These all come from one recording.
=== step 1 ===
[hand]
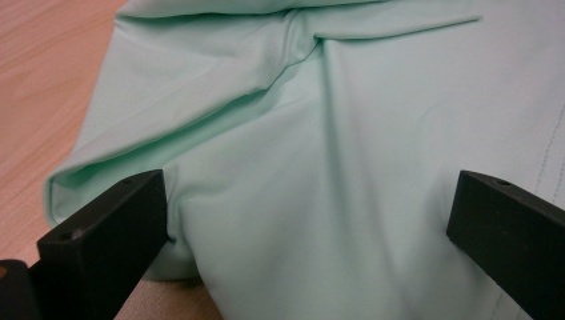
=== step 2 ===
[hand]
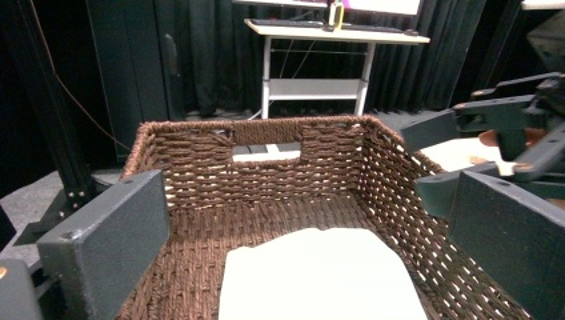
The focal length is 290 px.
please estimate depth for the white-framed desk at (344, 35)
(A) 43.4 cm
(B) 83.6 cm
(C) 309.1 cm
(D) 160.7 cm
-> D
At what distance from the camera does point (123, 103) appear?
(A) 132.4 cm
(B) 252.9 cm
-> A
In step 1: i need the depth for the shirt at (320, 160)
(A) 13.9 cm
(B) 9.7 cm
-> B
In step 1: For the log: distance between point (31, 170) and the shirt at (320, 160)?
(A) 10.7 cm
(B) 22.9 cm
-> A
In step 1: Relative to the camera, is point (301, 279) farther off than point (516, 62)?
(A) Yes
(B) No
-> B
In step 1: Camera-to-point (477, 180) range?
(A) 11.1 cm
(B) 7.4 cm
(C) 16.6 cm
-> B
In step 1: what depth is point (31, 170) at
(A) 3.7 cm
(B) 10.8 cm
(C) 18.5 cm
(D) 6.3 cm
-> B
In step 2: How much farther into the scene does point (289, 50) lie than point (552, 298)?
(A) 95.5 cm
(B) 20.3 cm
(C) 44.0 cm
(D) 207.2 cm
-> D
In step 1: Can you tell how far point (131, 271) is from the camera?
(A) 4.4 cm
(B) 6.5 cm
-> B
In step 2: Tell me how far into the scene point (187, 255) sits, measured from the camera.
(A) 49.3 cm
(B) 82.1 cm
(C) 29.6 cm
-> C
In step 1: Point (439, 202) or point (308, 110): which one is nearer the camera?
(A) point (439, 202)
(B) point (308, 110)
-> A
